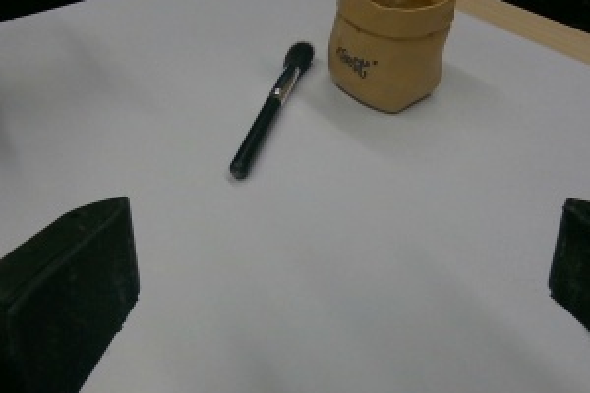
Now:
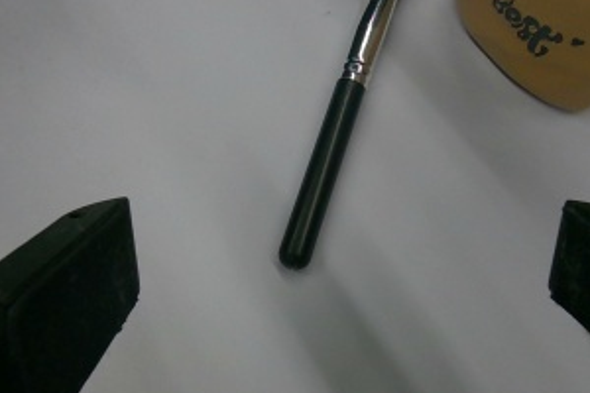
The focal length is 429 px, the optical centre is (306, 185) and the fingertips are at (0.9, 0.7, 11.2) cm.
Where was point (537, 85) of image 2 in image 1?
[370, 97]
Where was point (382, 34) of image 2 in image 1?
[291, 83]
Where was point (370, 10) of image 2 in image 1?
[285, 72]
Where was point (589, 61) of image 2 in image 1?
[385, 73]
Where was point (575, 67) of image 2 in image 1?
[380, 78]
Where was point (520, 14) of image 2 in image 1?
[351, 58]
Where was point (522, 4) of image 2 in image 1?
[350, 52]
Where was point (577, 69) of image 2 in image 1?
[382, 79]
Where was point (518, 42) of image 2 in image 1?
[354, 73]
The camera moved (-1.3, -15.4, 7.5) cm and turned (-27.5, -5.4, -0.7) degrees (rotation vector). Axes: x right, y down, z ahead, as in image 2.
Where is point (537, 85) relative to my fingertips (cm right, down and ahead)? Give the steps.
In image 1: (370, 97)
Lens distortion: small
Without the rotation = (370, 97) rotated by (27.5, 5.4, 0.7) degrees = (439, -168)
Parallax in y = -168 − 85 = -253 px
Pixels from centre = -168 − 185 = -353 px
Depth = (focal length × move down − pixels from centre × move ahead) ÷ parallax = (429 × (-15.4) − (-353) × 7.5) ÷ (-253) = (-6606.6 − (-2647.5)) ÷ (-253) = -3959.1 ÷ (-253) = 15.6 cm
Right of the camera ≈ 8.5 cm
Down from the camera ≈ -3.7 cm
From the fingertips = (right, down, depth) − fingertips = (8.5, -3.7, 15.6) − (0.9, 0.7, 11.2) = (7.6, -4.4, 4.4) cm
If I closed now, would that point be between the fingertips? no
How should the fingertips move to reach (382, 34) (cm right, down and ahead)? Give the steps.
In image 1: (291, 83)
Lens distortion: small
Without the rotation = (291, 83) rotated by (27.5, 5.4, 0.7) degrees = (337, -187)
Parallax in y = -187 − 34 = -221 px
Pixels from centre = -187 − 185 = -372 px
Depth = (focal length × move down − pixels from centre × move ahead) ÷ parallax = (429 × (-15.4) − (-372) × 7.5) ÷ (-221) = (-6606.6 − (-2790)) ÷ (-221) = -3816.6 ÷ (-221) = 17.3 cm
Right of the camera = (x − centre x) × depth ÷ focal length = (382 − 306) × 17.3 ÷ 429 = 3.1 cm
Down from the camera = (y − centre y) × depth ÷ focal length = (34 − 185) × 17.3 ÷ 429 = -6.1 cm
From the fingertips = (right, down, depth) − fingertips = (3.1, -6.1, 17.3) − (0.9, 0.7, 11.2) = (2.2, -6.8, 6.1) cm
If I closed now, would that point be between the fingertips? no
